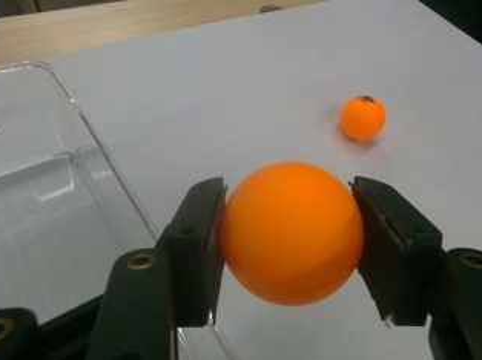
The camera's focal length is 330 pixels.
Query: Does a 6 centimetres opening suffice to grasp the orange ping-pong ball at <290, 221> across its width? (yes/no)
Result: yes
